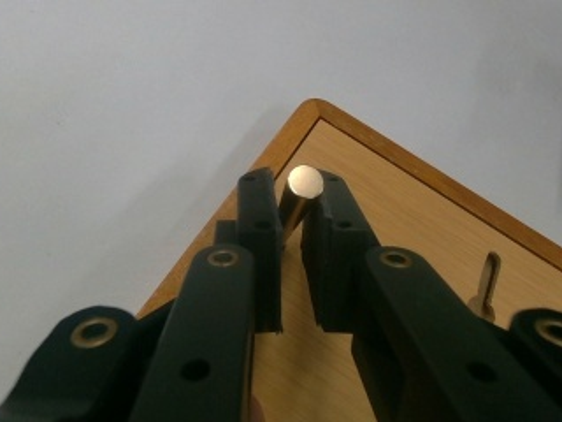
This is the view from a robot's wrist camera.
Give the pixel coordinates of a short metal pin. (304,187)
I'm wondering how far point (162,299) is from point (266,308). ~3.5 cm
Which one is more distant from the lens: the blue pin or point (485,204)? Not in frame
